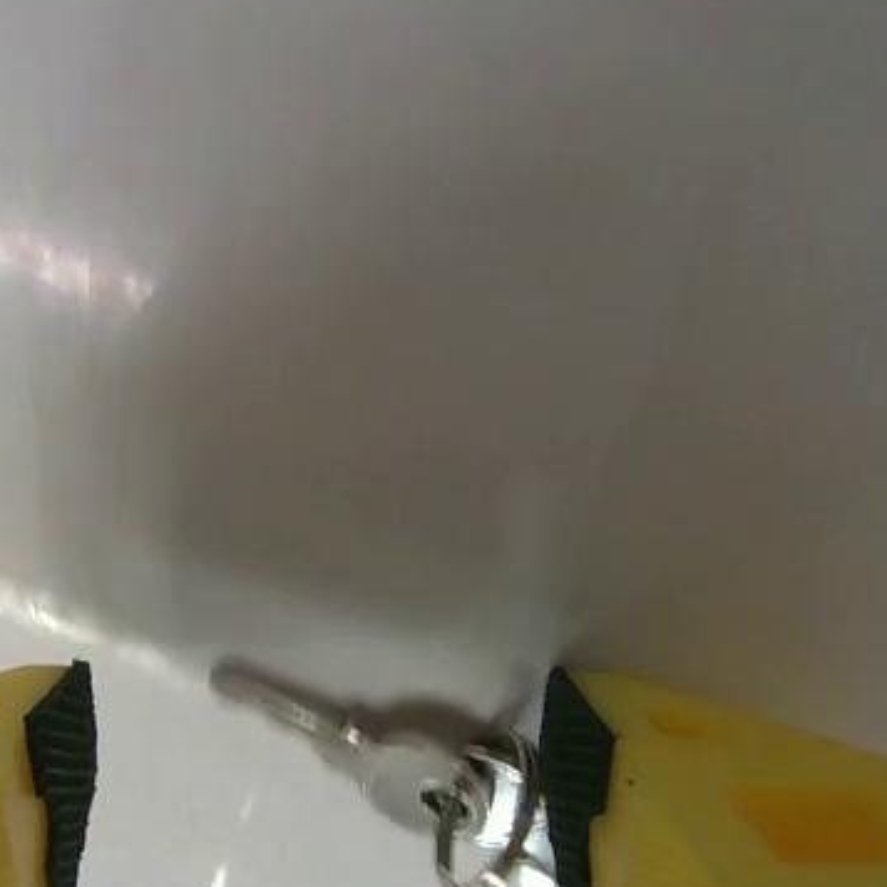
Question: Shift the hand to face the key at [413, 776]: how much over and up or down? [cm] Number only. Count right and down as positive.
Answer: [1.0, 1.1]

